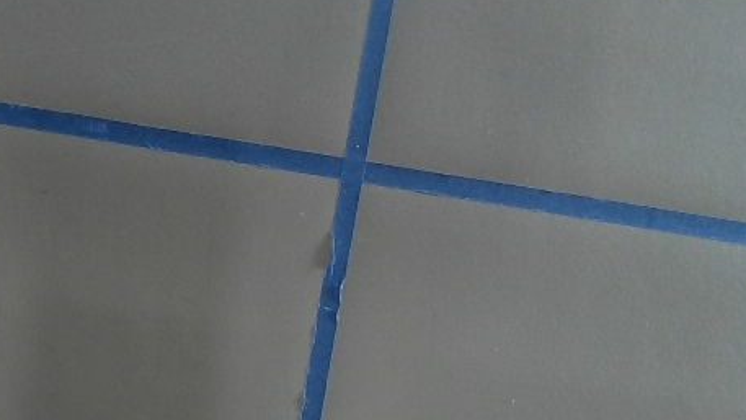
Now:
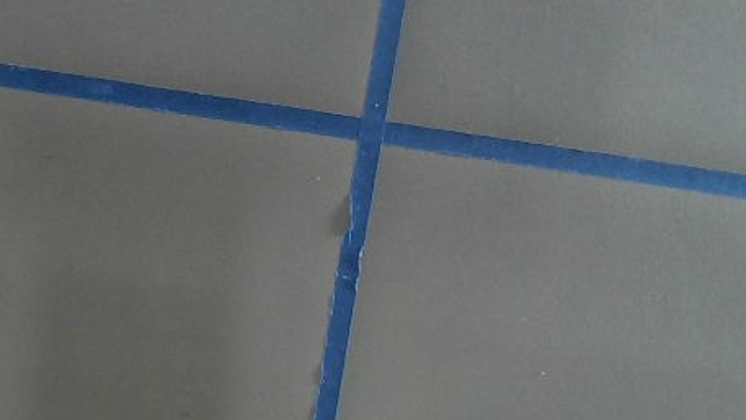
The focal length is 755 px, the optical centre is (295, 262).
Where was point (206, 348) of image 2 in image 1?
[193, 375]
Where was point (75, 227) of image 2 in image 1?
[70, 259]
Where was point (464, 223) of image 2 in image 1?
[439, 258]
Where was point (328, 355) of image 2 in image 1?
[310, 382]
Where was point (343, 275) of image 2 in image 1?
[325, 306]
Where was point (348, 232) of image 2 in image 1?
[330, 266]
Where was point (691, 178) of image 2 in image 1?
[652, 218]
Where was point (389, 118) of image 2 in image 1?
[369, 158]
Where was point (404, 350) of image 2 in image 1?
[382, 378]
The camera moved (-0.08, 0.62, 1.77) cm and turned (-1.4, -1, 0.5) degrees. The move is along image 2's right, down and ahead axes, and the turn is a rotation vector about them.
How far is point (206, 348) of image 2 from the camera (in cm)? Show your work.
Match in image 1: (193, 375)
Lens distortion: small
Corrected for the turn = (193, 375) rotated by (1.4, 1, -0.5) degrees = (208, 357)
Shift in y = 357 - 348 = 9 px, too small to triangulate
Estimated depth ~ 34.1 cm
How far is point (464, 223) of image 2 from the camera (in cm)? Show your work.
Match in image 1: (439, 258)
Lens distortion: small
Corrected for the turn = (439, 258) rotated by (1.4, 1, -0.5) degrees = (453, 238)
Shift in y = 238 - 223 = 15 px
Pixels from centre = 238 - 262 = -24 px
Depth = (focal length * move down - pixels from centre * move ahead) / shift = (755 * 0.62 - (-24) * 1.77) / 15 = (468.1 - (-42.48)) / 15 = 510.58 / 15 = 34.0 cm
